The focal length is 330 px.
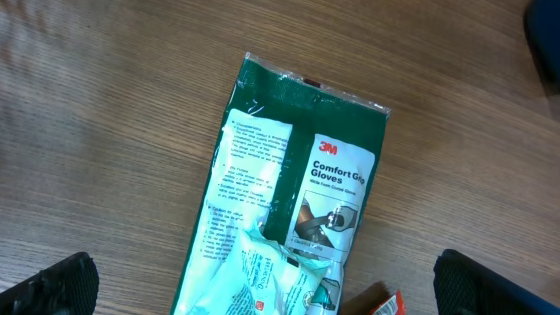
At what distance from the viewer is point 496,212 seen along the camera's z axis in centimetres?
31.8

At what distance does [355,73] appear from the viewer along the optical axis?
11.58 inches

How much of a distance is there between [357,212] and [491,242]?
0.149m

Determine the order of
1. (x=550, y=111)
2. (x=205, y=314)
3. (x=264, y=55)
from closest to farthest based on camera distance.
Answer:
(x=205, y=314), (x=264, y=55), (x=550, y=111)

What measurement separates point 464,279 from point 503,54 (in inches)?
13.26

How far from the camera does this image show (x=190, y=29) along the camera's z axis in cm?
26.2

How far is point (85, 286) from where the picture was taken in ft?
0.283

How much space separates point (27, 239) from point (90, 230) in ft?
0.139

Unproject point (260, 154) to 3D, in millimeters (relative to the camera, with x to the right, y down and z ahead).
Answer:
(-16, -2, 252)

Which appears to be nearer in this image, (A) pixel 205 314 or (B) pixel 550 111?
(A) pixel 205 314

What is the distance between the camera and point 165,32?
25.7 cm

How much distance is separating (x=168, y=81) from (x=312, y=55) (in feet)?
0.409

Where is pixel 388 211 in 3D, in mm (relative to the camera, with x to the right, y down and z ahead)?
(96, 48, 292)

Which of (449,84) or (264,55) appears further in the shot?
(449,84)

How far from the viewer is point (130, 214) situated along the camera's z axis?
0.241 meters

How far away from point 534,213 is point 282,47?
29.5 centimetres

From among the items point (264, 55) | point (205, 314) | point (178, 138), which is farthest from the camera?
point (264, 55)

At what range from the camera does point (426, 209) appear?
0.301 meters

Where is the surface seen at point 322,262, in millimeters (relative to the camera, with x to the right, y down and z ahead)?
(32, 81, 251)

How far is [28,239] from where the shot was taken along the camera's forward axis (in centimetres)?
22.4

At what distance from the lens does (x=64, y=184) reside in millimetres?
232

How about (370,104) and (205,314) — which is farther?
(370,104)

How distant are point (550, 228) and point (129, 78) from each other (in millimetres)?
418
